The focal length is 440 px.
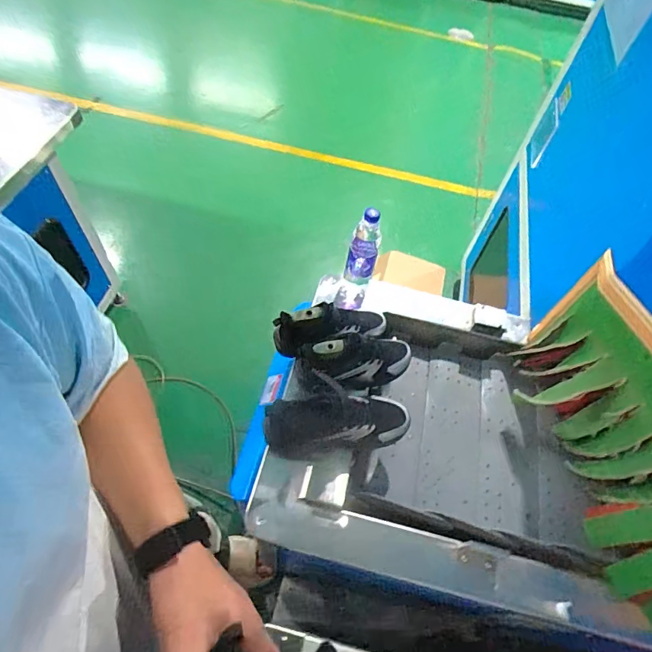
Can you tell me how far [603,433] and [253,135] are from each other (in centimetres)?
200.2

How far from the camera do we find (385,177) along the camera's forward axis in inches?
89.44

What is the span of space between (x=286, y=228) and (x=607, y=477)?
170.2 cm

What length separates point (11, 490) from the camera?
0.811ft

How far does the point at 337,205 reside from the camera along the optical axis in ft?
7.312

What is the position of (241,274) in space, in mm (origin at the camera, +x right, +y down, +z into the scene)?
(-401, -245, 2101)

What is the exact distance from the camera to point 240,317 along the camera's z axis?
206.4cm

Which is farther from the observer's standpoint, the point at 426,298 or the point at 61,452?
the point at 426,298

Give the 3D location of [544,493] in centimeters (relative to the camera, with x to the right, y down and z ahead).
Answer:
(43.4, 33.2, 87.6)

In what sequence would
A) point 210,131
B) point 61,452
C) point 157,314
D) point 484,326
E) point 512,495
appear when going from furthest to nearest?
point 210,131
point 157,314
point 484,326
point 512,495
point 61,452

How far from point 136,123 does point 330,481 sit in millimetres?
2009

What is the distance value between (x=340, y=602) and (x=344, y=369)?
0.717 m

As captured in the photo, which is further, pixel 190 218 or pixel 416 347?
pixel 190 218

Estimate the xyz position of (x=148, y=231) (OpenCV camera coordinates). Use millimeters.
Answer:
(-827, -439, 2058)

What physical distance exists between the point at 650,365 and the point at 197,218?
75.49 inches

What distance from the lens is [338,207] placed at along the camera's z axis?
2.220 m

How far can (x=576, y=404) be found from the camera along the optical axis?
0.894 m

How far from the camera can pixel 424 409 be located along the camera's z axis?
0.973 m

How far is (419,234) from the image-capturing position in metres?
2.296

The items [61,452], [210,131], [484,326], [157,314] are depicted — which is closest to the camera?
[61,452]

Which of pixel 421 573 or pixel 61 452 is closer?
pixel 61 452

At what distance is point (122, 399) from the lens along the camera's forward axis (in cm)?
42.9

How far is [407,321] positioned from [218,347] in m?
1.192
